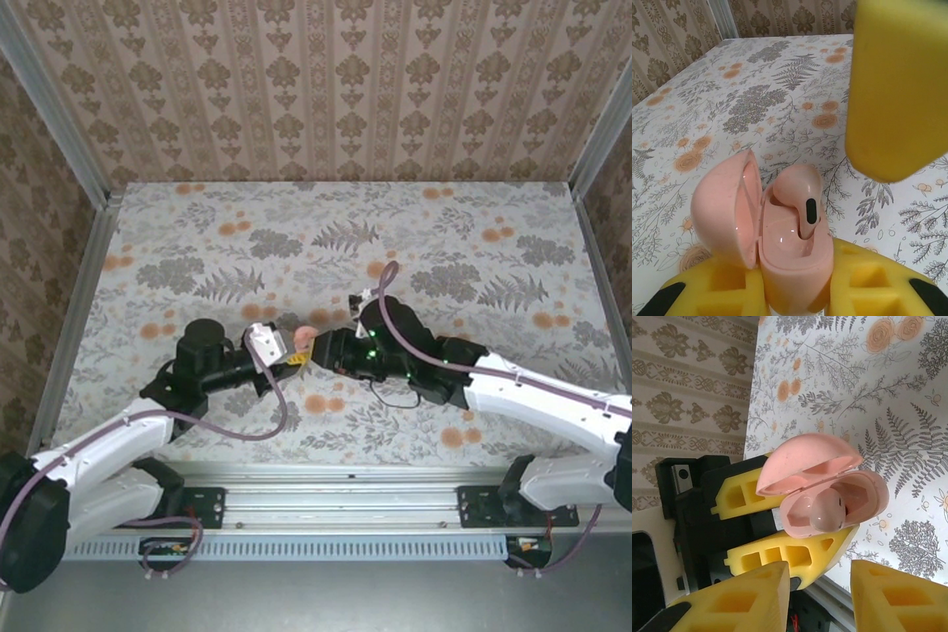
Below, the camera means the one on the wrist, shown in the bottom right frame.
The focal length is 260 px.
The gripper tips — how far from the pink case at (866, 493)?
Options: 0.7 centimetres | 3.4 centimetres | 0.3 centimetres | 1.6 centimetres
3.4 centimetres
